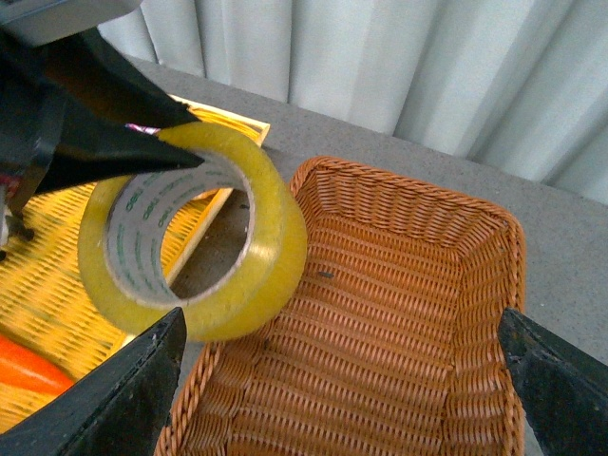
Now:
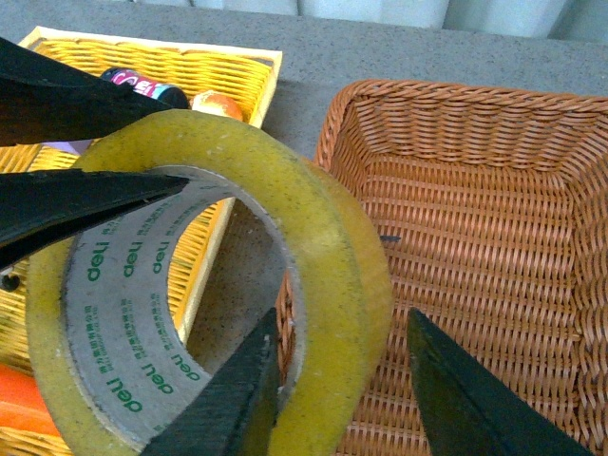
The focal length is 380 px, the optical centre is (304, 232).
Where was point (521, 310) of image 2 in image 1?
[414, 342]
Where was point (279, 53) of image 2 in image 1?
[267, 125]
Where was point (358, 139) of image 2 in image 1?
[314, 197]
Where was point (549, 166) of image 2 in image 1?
[450, 244]
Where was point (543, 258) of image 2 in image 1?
[436, 308]
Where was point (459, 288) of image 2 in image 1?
[371, 319]
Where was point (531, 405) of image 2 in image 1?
[410, 413]
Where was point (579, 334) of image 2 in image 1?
[452, 366]
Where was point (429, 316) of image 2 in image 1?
[345, 337]
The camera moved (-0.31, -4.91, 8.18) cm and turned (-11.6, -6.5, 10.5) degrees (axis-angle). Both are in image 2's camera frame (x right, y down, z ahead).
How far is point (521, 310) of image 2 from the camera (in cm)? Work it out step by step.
In image 1: (414, 342)
Lens distortion: small
With the camera's turn undone = (414, 342) rotated by (11.6, 6.5, -10.5) degrees = (470, 240)
Parallax in y = 240 - 310 = -70 px
Pixels from centre = 240 - 232 = 8 px
Depth = (focal length * move down - pixels from centre * move ahead) / parallax = (380 * (-4.91) - 8 * 8.18) / (-70) = (-1865.8 - 65.44) / (-70) = -1931.24 / (-70) = 27.6 cm
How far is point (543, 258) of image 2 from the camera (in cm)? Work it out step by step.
In image 1: (436, 308)
Lens distortion: small
With the camera's turn undone = (436, 308) rotated by (11.6, 6.5, -10.5) degrees = (489, 202)
Parallax in y = 202 - 258 = -56 px
Pixels from centre = 202 - 232 = -30 px
Depth = (focal length * move down - pixels from centre * move ahead) / parallax = (380 * (-4.91) - (-30) * 8.18) / (-56) = (-1865.8 - (-245.4)) / (-56) = -1620.4 / (-56) = 28.9 cm
